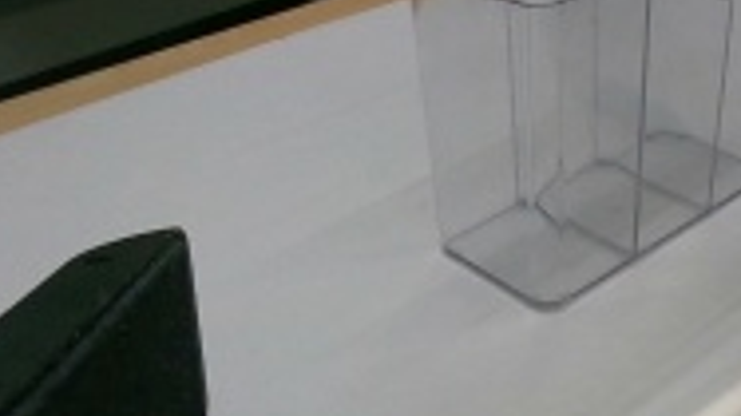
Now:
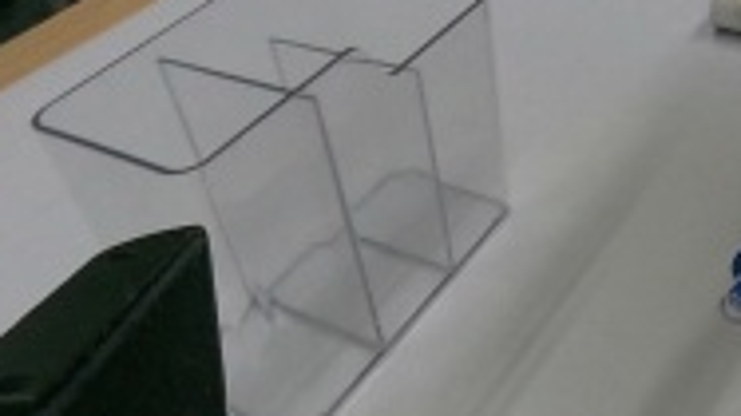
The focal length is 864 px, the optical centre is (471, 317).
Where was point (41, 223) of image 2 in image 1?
[341, 122]
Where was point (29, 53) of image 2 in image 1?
[341, 10]
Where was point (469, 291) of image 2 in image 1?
[721, 229]
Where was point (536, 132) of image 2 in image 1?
out of view
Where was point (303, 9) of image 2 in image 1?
out of view
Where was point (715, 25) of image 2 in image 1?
out of view
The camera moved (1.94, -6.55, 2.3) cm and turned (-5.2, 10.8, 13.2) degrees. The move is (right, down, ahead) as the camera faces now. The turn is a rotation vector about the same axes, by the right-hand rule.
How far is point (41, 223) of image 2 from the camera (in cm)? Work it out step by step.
In image 1: (341, 122)
Lens distortion: small
Without the rotation = (341, 122) rotated by (5.2, -10.8, -13.2) degrees = (108, 83)
Parallax in y = 83 - 223 = -140 px
Pixels from centre = 83 - 317 = -234 px
Depth = (focal length × move down - pixels from centre × move ahead) / parallax = (864 × (-6.55) - (-234) × 2.3) / (-140) = (-5659.2 - (-538.2)) / (-140) = -5121 / (-140) = 36.6 cm
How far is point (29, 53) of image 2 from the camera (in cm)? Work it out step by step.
In image 1: (341, 10)
Lens distortion: small
Without the rotation = (341, 10) rotated by (5.2, -10.8, -13.2) degrees = (76, -40)
Parallax in y = -40 - 53 = -93 px
Pixels from centre = -40 - 317 = -357 px
Depth = (focal length × move down - pixels from centre × move ahead) / parallax = (864 × (-6.55) - (-357) × 2.3) / (-93) = (-5659.2 - (-821.1)) / (-93) = -4838.1 / (-93) = 52.0 cm
